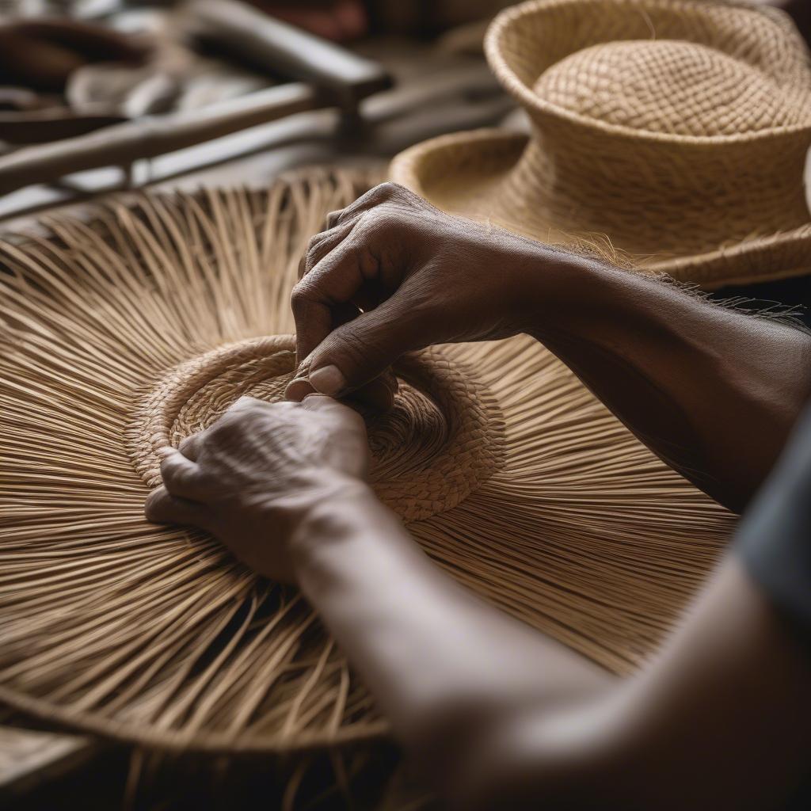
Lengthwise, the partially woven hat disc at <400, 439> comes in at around 25.0 centimetres.
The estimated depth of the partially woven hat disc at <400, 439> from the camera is 97.1 centimetres.
